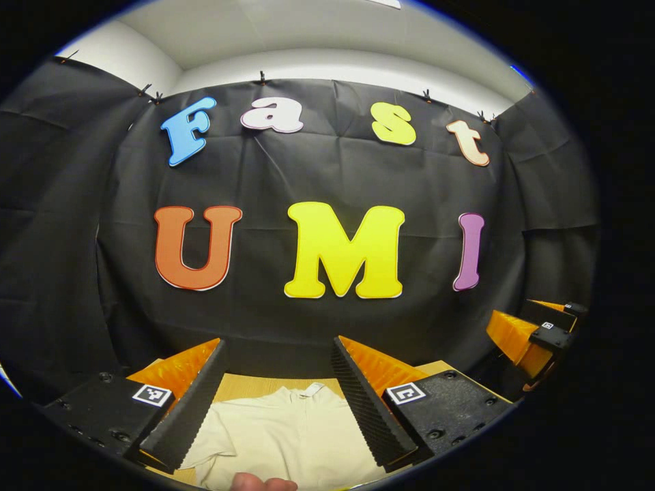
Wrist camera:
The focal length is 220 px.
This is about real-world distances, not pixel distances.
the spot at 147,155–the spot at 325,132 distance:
0.67 m
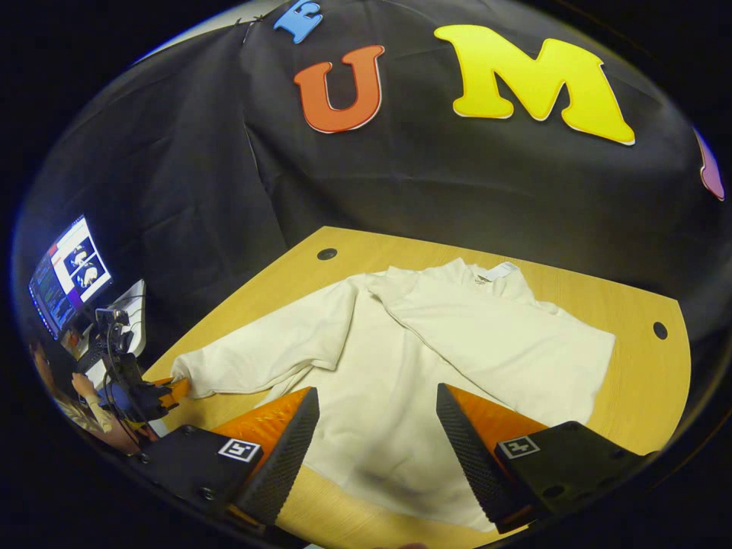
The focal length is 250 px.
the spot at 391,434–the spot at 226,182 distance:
0.98 m
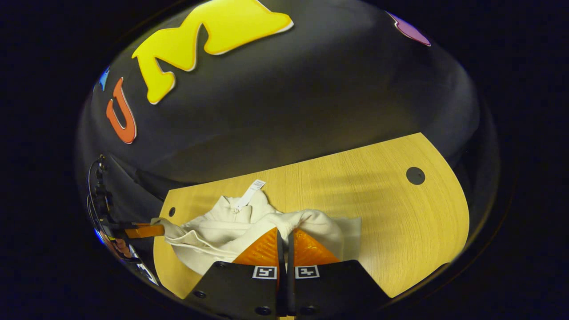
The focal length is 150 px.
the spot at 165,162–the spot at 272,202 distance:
0.42 m
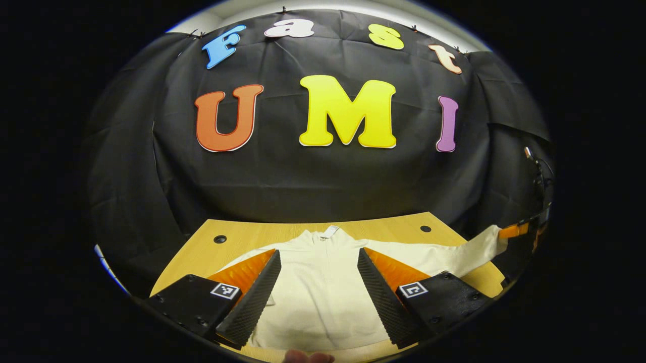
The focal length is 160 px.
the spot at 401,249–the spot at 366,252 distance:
0.46 m
